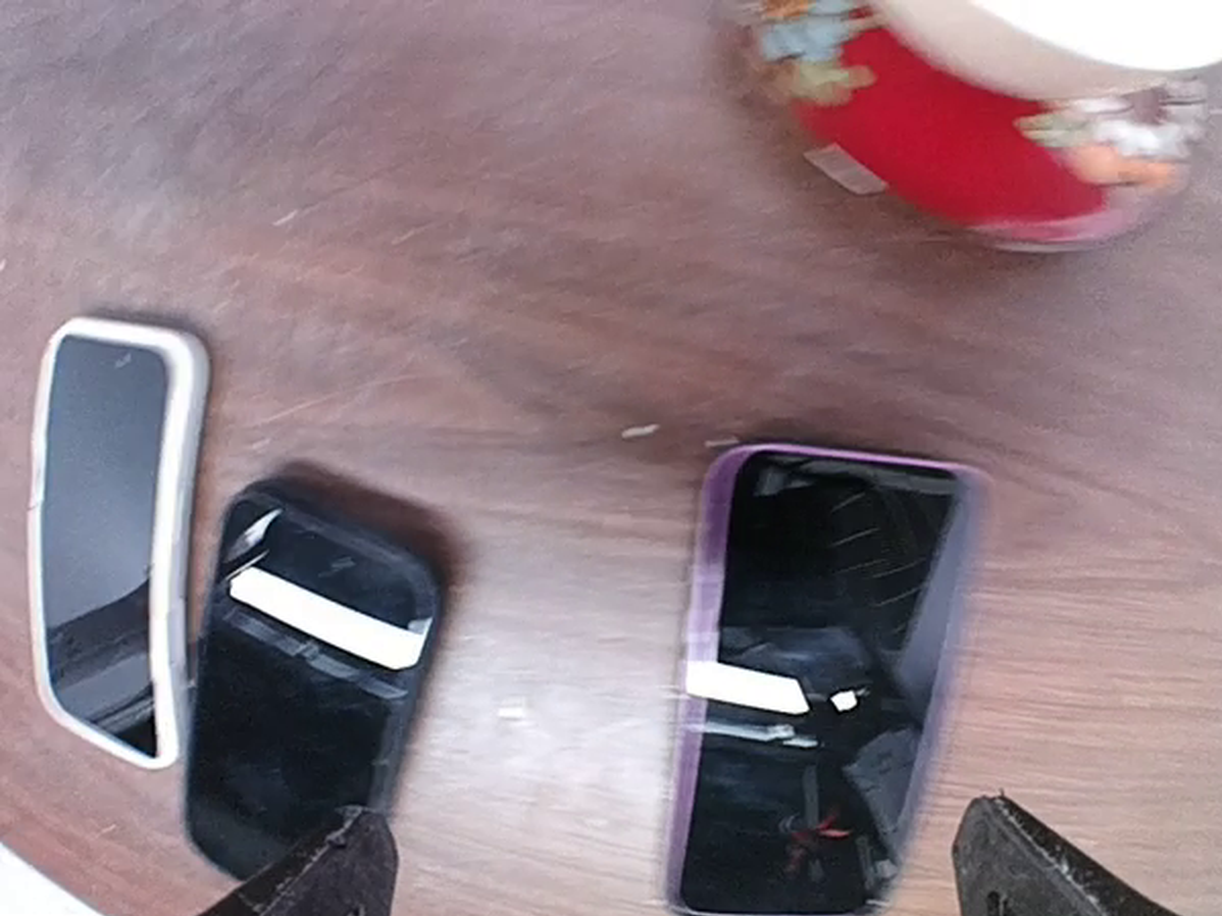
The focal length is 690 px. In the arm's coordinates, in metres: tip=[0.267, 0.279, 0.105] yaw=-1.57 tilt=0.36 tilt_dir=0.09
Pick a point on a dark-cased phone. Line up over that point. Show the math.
Dark-cased phone: pixel (319, 613)
Where the gripper would land: (685, 663)
Gap right in the picture ≈ -0.102 m
Gap up in the picture ≈ 0.016 m
Picture right, in the arm's axes = (cos(yaw), sin(yaw)) = (cos(-1.57), sin(-1.57)) = (0.001, -1.000)
Picture up, in the arm's axes = (-sin(yaw), cos(yaw)) = (1.000, 0.001)
Move = gap right × picture right + gap up × picture up = -0.102 × (0.001, -1.000) + 0.016 × (1.000, 0.001) = (0.016, 0.102) m
Target = tip + move = (0.267, 0.279) + (0.016, 0.102) = (0.283, 0.381) m
Length of the move = √(0.016² + 0.102²) = 0.103 m
Already lined up (within 0.02 m)? 0.103 ≥ 0.02, so no
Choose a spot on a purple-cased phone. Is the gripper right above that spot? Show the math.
Purple-cased phone: pixel (949, 570)
Where the gripper would land: (685, 663)
Gap right in the picture ≈ 0.076 m
Gap up in the picture ≈ 0.024 m
Picture right, in the arm's axes = (cos(yaw), sin(yaw)) = (cos(-1.57), sin(-1.57)) = (0.001, -1.000)
Picture up, in the arm's axes = (-sin(yaw), cos(yaw)) = (1.000, 0.001)
Move = gap right × picture right + gap up × picture up = 0.076 × (0.001, -1.000) + 0.024 × (1.000, 0.001) = (0.024, -0.076) m
Target = tip + move = (0.267, 0.279) + (0.024, -0.076) = (0.291, 0.203) m
Length of the move = √(0.024² + (-0.076)²) = 0.080 m
Lined up (within 0.02 m)? 0.080 ≥ 0.02, so no
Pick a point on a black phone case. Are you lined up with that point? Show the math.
Black phone case: pixel (278, 494)
Where the gripper would land: (685, 663)
Gap right in the picture ≈ -0.115 m
Gap up in the picture ≈ 0.050 m
Picture right, in the arm's axes = (cos(yaw), sin(yaw)) = (cos(-1.57), sin(-1.57)) = (0.001, -1.000)
Picture up, in the arm's axes = (-sin(yaw), cos(yaw)) = (1.000, 0.001)
Move = gap right × picture right + gap up × picture up = -0.115 × (0.001, -1.000) + 0.050 × (1.000, 0.001) = (0.050, 0.115) m
Target = tip + move = (0.267, 0.279) + (0.050, 0.115) = (0.317, 0.394) m
Length of the move = √(0.050² + 0.115²) = 0.125 m
Lined up (within 0.02 m)? 0.125 ≥ 0.02, so no
